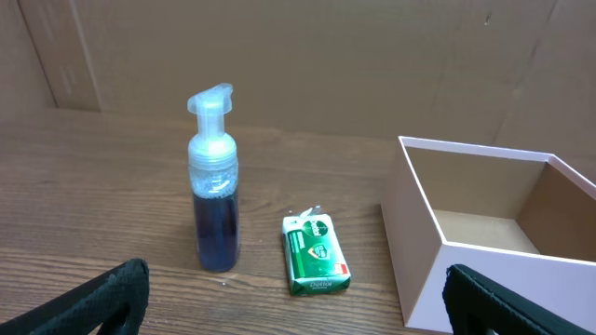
Which lateral side of the bottle, as seen in the photo, are the fingertips on?
=> Right
Which way — right or left — should the gripper move to back off from the green-and-white Dettol pack?
=> Left
Would the fingertips end up short of the bottle if the gripper moved forward exactly 9 cm? Return a boolean.
=> True
To be placed on the green-and-white Dettol pack, does the bottle have to go down or up in the frame?
=> Down
